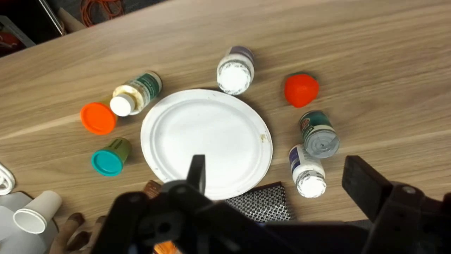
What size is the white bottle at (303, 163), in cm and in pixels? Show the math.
Actual span ≈ 8.8 cm
Opposite edges: (296, 145), (317, 196)
Span in the image = √((317 − 296)² + (196 − 145)²) = 55 px
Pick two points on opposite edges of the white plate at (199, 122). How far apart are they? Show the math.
Actual span ≈ 21.6 cm
Opposite edges: (144, 119), (269, 165)
Span in the image = √((269 − 144)² + (165 − 119)²) = 133 px
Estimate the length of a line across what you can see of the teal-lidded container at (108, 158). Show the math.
Actual span ≈ 4.5 cm
Opposite edges: (105, 146), (122, 169)
Span in the image = √((122 − 105)² + (169 − 146)²) = 29 px
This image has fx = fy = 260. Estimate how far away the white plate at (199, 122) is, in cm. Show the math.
Depth = focal length × actual span ÷ span in the image = 260 × 21.6 ÷ 133 = 42.2 cm
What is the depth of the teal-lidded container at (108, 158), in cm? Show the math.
Depth = focal length × actual span ÷ span in the image = 260 × 4.5 ÷ 29 = 40.3 cm
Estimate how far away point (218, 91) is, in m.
0.397
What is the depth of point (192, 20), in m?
0.354
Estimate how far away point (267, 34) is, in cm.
35.2
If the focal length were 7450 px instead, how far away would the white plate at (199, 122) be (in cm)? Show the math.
Depth = focal length × actual span ÷ span in the image = 7450 × 21.6 ÷ 133 = 1209.9 cm
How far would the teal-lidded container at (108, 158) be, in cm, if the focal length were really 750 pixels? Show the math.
Depth = focal length × actual span ÷ span in the image = 750 × 4.5 ÷ 29 = 116.4 cm
